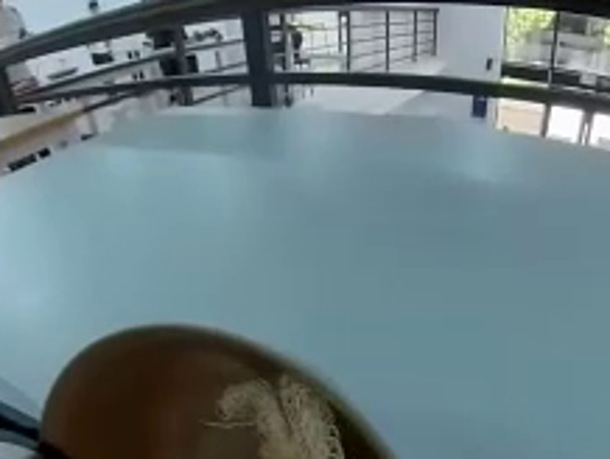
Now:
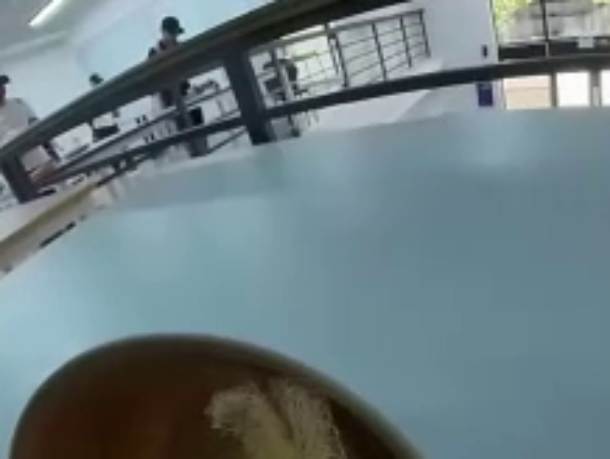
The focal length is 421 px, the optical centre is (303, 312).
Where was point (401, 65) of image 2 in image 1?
[405, 59]
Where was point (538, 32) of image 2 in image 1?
[544, 57]
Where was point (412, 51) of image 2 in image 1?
[419, 48]
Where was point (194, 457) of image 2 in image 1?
moved
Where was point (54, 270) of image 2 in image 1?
[27, 197]
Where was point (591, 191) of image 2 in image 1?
[577, 233]
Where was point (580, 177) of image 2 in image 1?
[569, 217]
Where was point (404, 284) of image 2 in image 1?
[395, 283]
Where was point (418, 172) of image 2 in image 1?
[417, 175]
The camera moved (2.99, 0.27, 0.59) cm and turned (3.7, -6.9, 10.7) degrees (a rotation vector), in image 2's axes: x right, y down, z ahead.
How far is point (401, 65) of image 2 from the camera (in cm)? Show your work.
Same point in image 1: (405, 59)
Lens distortion: too large to triangulate
Estimated depth ≈ 546.7 cm
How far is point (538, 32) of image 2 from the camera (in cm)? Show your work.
Same point in image 1: (544, 57)
Lens distortion: too large to triangulate
Estimated depth ≈ 490.4 cm
